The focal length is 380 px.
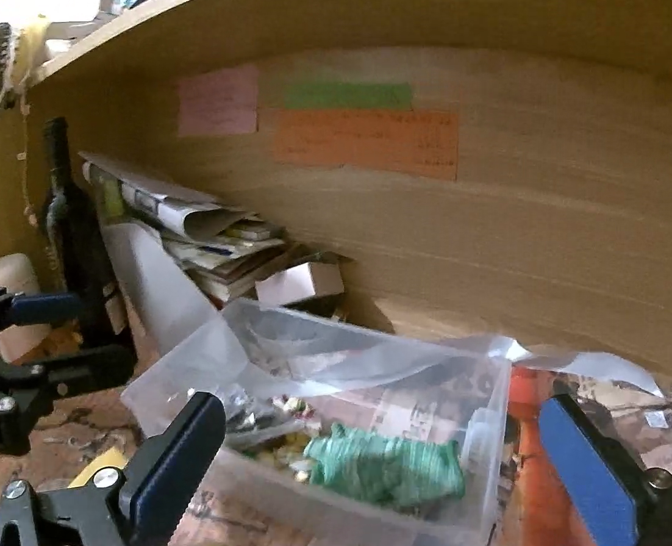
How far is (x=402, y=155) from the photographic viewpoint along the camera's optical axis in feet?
1.17

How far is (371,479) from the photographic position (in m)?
0.22

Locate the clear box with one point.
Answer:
(485, 522)

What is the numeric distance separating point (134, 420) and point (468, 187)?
390 millimetres

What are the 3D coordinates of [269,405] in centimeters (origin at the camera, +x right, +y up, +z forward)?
(-5.4, -10.3, 28.3)

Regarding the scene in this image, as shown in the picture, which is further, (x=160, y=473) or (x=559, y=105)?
(x=559, y=105)

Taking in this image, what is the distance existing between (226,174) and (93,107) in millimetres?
235

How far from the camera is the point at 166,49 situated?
277mm

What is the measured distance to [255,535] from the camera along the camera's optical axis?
206mm

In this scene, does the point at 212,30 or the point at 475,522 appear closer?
the point at 475,522

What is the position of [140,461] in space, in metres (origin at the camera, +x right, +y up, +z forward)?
(-0.048, -0.043, 0.073)

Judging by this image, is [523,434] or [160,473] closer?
[160,473]

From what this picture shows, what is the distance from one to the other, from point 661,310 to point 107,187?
60.5 centimetres

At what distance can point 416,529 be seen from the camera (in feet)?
0.50

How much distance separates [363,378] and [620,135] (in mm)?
332

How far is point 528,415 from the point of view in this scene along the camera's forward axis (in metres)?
0.31

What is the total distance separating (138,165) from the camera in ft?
1.71

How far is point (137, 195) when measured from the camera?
366 millimetres
